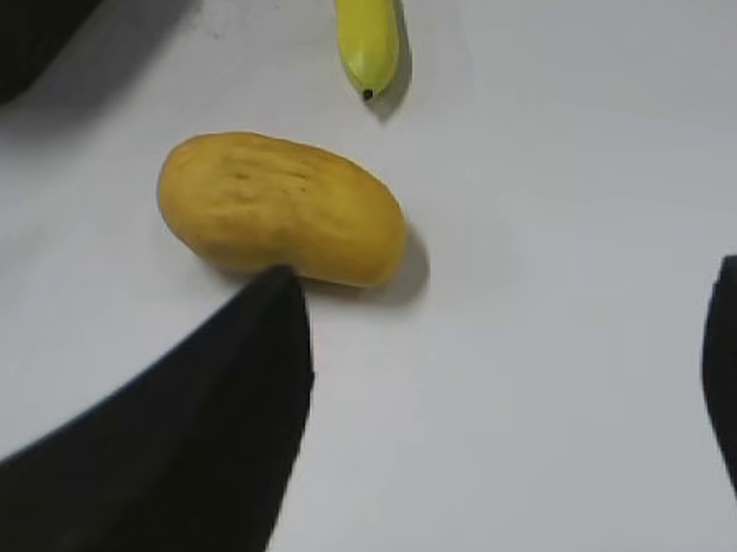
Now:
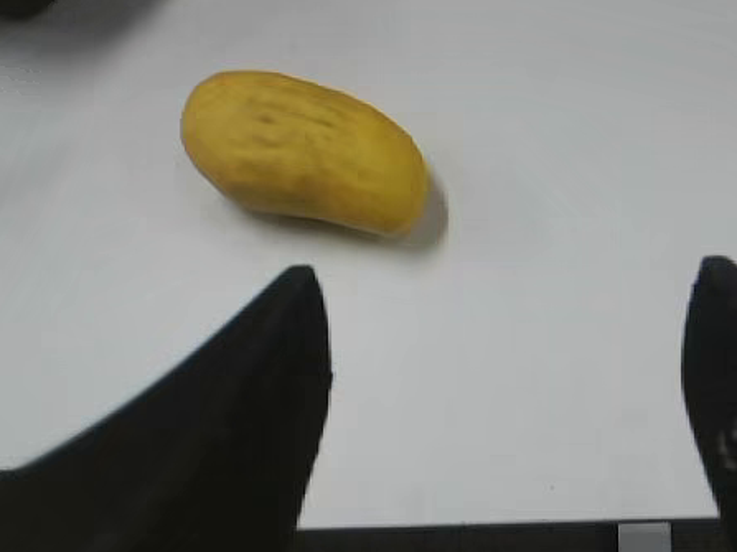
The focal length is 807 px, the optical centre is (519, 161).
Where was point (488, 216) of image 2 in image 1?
[469, 262]
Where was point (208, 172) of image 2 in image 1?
[184, 232]
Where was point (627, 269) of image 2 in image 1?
[610, 305]
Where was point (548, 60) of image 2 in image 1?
[519, 109]
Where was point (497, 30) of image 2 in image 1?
[468, 85]
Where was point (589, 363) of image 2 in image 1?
[578, 402]
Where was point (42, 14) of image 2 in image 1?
[18, 96]
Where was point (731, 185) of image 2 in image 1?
[707, 217]
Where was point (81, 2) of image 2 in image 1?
[58, 83]
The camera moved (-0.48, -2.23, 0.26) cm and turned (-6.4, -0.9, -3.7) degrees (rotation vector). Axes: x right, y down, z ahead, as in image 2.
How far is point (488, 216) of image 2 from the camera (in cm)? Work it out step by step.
Match in image 1: (469, 262)
Lens distortion: small
With the camera's turn undone = (469, 262) rotated by (6.4, 0.9, 3.7) degrees = (479, 168)
Parallax in y = 168 - 216 = -48 px
Pixels from centre = 168 - 161 = 7 px
Depth = (focal length * move down - pixels from centre * move ahead) / parallax = (807 * (-2.23) - 7 * 0.26) / (-48) = (-1799.61 - 1.82) / (-48) = -1801.43 / (-48) = 37.5 cm
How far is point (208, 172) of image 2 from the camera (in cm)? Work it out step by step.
Match in image 1: (184, 232)
Lens distortion: small
With the camera's turn undone = (184, 232) rotated by (6.4, 0.9, 3.7) degrees = (198, 120)
Parallax in y = 120 - 172 = -52 px
Pixels from centre = 120 - 161 = -41 px
Depth = (focal length * move down - pixels from centre * move ahead) / parallax = (807 * (-2.23) - (-41) * 0.26) / (-52) = (-1799.61 - (-10.66)) / (-52) = -1788.95 / (-52) = 34.4 cm
